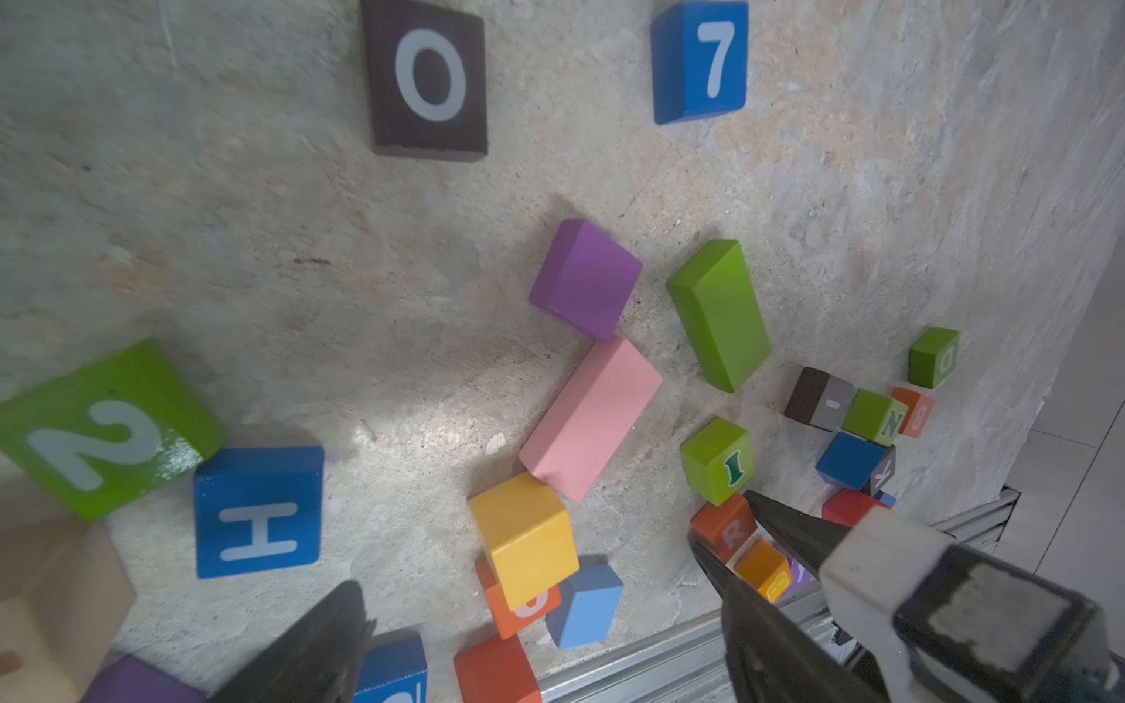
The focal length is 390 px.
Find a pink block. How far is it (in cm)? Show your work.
Pixel: (591, 416)
Edge pixels: (546, 482), (637, 350)
Size in the image = √((637 - 546)² + (482 - 350)²) = 160 px
True size ≈ 5.7 cm
Distance from the camera = focal length × true size / size in the image = 390 × 5.7 / 160 = 13.9 cm
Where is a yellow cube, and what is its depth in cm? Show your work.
Pixel: (521, 516)
Edge pixels: (487, 555), (569, 519)
Size in the image = √((569 - 487)² + (555 - 519)²) = 90 px
True size ≈ 2.9 cm
Distance from the camera = focal length × true size / size in the image = 390 × 2.9 / 90 = 12.6 cm
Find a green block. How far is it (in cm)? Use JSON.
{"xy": [709, 286], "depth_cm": 15.6}
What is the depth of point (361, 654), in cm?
9.1
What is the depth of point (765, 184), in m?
0.173
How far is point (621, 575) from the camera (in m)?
0.206
